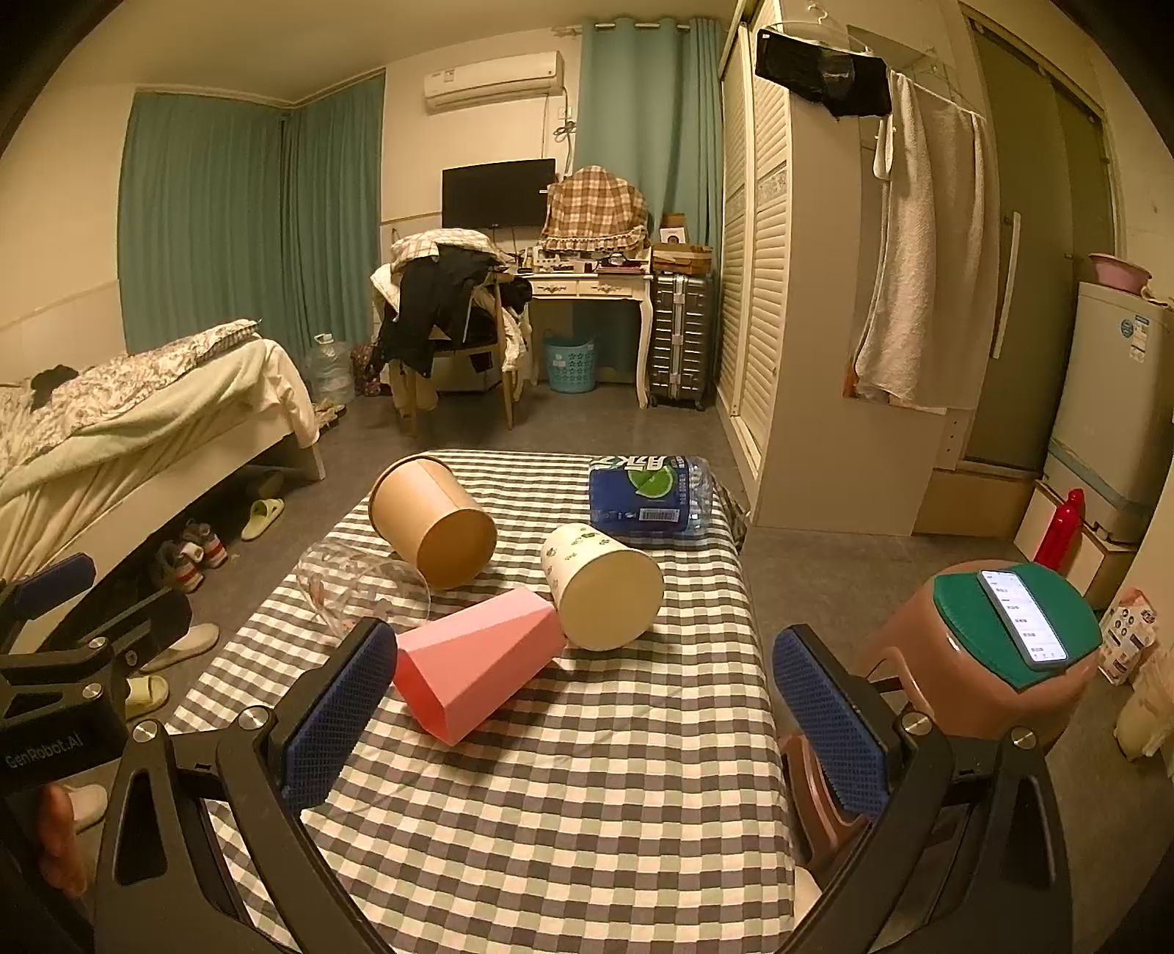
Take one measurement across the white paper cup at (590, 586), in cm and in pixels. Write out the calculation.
Physical span ~ 7.0 cm
Endpoints: (551, 599), (658, 566)
Span in the image = sqrt((658 - 551)**2 + (599 - 566)**2) = 112 px
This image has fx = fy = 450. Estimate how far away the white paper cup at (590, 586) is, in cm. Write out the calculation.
Distance from the camera = focal length * physical span / span in the image = 450 * 7.0 / 112 = 28.1 cm
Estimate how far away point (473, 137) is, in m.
2.146
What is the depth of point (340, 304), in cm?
287.1
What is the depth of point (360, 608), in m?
0.318
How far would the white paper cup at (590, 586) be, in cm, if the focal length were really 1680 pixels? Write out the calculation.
Distance from the camera = focal length * physical span / span in the image = 1680 * 7.0 / 112 = 105.0 cm
